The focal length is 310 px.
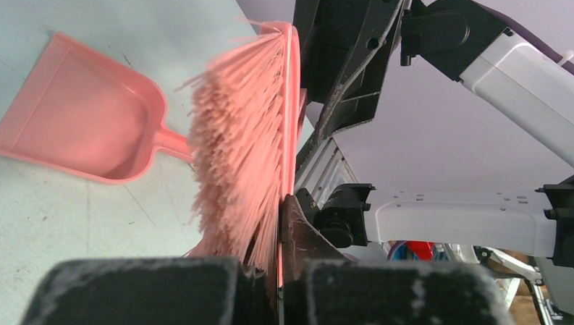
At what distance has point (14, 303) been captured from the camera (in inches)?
9.12

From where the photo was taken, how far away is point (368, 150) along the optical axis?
73.2 cm

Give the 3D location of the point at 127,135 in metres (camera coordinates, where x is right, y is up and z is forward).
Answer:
(-0.180, 0.030, 0.346)

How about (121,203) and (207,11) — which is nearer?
(121,203)

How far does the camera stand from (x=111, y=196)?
0.312 m

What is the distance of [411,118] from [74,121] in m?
0.592

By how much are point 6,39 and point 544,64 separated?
48.3cm

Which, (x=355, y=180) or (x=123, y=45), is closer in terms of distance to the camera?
(x=123, y=45)

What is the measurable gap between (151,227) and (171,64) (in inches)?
9.04

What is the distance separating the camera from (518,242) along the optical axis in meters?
0.334

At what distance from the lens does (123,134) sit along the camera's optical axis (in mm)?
343

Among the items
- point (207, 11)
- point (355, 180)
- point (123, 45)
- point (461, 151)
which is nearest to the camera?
point (123, 45)

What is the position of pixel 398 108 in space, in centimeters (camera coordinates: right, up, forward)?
(23.3, 11.4, 65.5)

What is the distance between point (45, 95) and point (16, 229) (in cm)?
12.9

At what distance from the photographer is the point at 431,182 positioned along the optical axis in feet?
2.342

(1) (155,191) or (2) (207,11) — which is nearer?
(1) (155,191)

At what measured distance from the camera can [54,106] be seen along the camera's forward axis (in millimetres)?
295

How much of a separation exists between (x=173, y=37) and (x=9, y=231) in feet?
1.053

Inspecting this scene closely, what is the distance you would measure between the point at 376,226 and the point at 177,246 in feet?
0.806

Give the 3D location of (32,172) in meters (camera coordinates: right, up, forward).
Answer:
(-0.224, -0.009, 0.266)

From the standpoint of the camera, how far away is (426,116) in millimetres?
642

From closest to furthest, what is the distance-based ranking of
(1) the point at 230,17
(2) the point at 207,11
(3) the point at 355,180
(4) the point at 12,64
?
(4) the point at 12,64, (2) the point at 207,11, (1) the point at 230,17, (3) the point at 355,180

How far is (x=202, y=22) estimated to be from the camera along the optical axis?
512 mm
